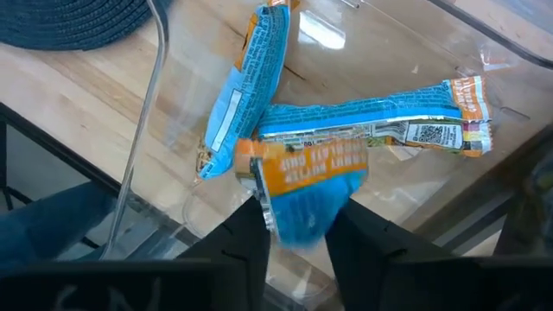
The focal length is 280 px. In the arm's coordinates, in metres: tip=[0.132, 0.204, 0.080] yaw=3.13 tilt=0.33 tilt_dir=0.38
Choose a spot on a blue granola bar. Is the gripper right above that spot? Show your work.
Blue granola bar: at (304, 186)
Where the gripper would land: (325, 139)
Error right in the picture ≈ 0.004 m
Error up in the picture ≈ 0.020 m, ignoring height (the point only appears below the landing spot because of the viewpoint)
Picture right, in the arm's axes = (cos(yaw), sin(yaw)) = (cos(3.13), sin(3.13)) = (-1.000, 0.012)
Picture up, in the arm's axes = (-sin(yaw), cos(yaw)) = (-0.012, -1.000)
Move = error right × picture right + error up × picture up = 0.004 × (-1.000, 0.012) + 0.020 × (-0.012, -1.000) = (-0.004, -0.020) m
New position = tip + move = (0.132, 0.204) + (-0.004, -0.020) = (0.128, 0.184) m
Distance to move = √((-0.004)² + (-0.020)²) = 0.02040 m
Lined up (within 0.02 m)? 0.02040 ≥ 0.02, so no
